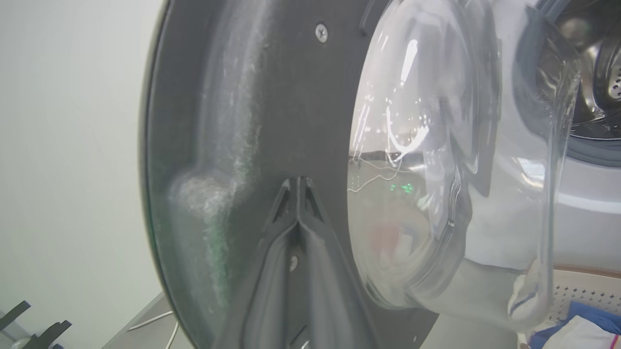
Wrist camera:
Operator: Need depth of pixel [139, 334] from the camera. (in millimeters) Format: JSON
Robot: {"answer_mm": 806}
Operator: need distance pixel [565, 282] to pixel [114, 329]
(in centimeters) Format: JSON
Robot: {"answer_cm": 122.6}
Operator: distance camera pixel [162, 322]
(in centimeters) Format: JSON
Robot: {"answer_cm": 83.7}
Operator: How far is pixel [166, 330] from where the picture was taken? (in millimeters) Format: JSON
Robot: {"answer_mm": 812}
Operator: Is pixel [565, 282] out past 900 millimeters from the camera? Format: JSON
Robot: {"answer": false}
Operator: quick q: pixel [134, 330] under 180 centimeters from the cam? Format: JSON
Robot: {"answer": true}
